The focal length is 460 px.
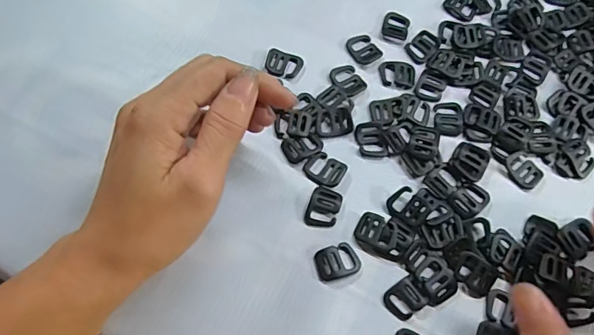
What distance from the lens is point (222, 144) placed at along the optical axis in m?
0.204

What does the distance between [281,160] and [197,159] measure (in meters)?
0.082

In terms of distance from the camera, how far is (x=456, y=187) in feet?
0.894

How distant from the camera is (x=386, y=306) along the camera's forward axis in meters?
0.245

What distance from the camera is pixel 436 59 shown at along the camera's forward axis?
309mm

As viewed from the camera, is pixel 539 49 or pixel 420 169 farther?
pixel 539 49

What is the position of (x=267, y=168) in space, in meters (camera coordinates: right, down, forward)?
(-0.018, 0.001, 0.272)

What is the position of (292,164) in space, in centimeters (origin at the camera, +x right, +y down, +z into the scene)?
(-0.2, -0.2, 27.4)

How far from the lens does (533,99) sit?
0.297 metres

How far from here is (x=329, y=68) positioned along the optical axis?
30.3 centimetres

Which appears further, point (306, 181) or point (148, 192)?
point (306, 181)

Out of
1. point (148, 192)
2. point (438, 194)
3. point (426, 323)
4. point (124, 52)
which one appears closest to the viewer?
point (148, 192)

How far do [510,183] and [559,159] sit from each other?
1.45 inches

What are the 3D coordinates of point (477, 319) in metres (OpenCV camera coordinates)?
(0.096, 0.081, 0.245)

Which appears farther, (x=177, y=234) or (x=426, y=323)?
(x=426, y=323)

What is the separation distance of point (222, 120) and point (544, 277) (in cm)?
18.9

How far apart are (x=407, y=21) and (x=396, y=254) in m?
0.164

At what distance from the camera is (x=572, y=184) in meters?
0.279

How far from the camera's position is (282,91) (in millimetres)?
230

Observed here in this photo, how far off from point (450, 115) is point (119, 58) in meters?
0.219

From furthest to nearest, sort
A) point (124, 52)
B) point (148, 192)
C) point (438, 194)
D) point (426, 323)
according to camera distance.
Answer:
point (124, 52) → point (438, 194) → point (426, 323) → point (148, 192)

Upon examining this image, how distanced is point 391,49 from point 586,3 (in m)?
0.153

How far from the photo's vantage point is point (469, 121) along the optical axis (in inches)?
11.33
